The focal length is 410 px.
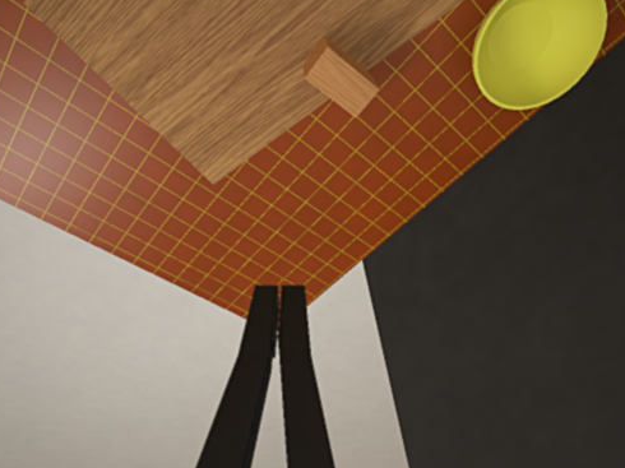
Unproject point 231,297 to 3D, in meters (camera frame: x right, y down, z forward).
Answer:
(-0.113, 0.089, 0.568)

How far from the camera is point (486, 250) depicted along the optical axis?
0.745m

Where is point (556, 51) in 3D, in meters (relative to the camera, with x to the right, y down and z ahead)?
(0.226, -0.169, 0.380)

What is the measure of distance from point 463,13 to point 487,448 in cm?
54.5

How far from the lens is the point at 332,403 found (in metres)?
2.173

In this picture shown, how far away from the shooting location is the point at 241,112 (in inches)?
16.06

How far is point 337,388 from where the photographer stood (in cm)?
208.8

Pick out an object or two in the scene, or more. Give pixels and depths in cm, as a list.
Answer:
- bowl (537, 45): 38.2 cm
- block (339, 77): 35.0 cm

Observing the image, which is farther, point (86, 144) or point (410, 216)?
point (410, 216)

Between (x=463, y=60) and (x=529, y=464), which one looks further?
(x=529, y=464)

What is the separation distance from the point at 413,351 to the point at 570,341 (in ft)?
0.885

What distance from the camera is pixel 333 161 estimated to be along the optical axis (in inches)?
17.63

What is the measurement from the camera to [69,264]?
1502 millimetres

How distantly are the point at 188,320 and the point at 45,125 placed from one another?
1420 millimetres

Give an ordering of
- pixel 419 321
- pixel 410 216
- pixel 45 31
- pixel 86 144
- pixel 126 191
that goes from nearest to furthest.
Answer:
pixel 45 31 < pixel 86 144 < pixel 126 191 < pixel 410 216 < pixel 419 321

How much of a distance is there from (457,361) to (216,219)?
460 mm

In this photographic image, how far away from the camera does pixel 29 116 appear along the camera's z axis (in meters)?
0.401

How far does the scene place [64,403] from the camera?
204.4 centimetres
